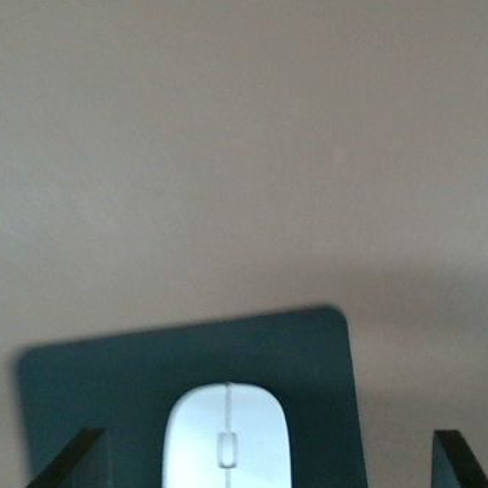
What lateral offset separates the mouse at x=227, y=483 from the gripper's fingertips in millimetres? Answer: left by 26 mm
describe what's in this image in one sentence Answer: A white computer mouse sits on a dark mouse pad on a plain beige-grey surface, with gripper tips showing at the bottom corners.
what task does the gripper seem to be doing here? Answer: Probably reaching for the mouse
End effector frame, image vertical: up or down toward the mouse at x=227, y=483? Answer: down
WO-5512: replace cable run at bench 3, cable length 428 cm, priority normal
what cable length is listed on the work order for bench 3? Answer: 428 cm
